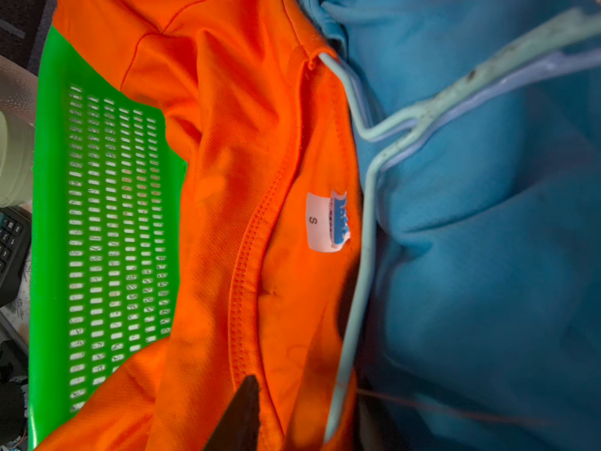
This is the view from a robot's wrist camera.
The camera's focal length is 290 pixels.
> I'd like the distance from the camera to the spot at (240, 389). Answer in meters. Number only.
0.084
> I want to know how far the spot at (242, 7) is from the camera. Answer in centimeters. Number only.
17.5
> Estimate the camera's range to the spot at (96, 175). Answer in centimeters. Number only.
23.6
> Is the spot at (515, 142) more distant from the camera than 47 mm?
yes
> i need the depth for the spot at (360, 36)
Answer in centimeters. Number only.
11.6
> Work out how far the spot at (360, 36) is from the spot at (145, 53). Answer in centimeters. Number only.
16.9
